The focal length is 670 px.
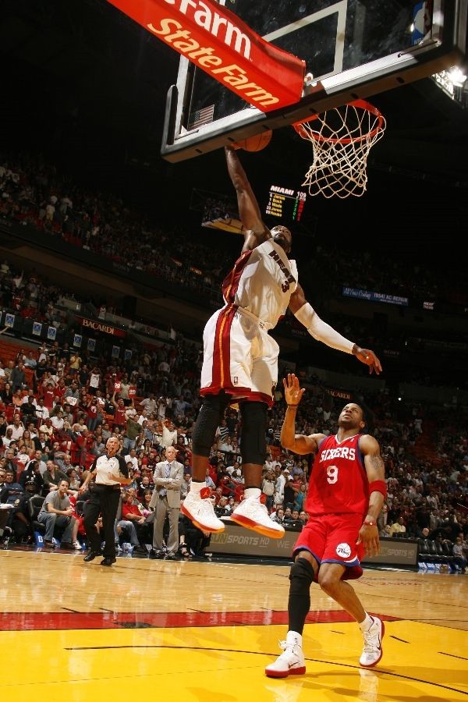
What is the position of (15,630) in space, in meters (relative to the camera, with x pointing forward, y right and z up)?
(4.27, -1.39, -1.77)

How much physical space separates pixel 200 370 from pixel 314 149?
58.5 ft

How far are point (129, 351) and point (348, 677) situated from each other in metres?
18.6

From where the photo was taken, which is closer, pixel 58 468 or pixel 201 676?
pixel 201 676

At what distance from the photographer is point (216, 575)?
387 inches

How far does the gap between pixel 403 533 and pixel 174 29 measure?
58.0ft

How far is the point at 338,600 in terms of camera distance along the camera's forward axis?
4680 mm

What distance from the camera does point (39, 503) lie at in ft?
36.8

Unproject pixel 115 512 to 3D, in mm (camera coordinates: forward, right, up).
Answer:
(9852, -1737, -2364)

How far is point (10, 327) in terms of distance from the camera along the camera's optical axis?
18562mm

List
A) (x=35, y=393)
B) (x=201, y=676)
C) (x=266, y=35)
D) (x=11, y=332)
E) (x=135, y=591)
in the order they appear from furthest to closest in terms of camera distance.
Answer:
(x=11, y=332) → (x=35, y=393) → (x=135, y=591) → (x=266, y=35) → (x=201, y=676)

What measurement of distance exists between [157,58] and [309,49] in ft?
60.2

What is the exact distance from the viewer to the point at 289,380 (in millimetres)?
4824

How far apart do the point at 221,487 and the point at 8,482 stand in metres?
5.40

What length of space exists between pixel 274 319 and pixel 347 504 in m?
1.48

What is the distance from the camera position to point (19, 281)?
67.6ft

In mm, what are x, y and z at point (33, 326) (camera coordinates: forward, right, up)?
(19078, -5659, 695)

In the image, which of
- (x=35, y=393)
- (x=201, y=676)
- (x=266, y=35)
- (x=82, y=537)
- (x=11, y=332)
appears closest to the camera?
(x=201, y=676)

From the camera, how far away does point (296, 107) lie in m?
4.06

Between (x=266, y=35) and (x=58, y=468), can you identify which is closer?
(x=266, y=35)

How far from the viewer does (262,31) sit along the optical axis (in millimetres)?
4445

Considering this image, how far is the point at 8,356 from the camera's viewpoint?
18.8 m

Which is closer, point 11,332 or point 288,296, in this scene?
point 288,296
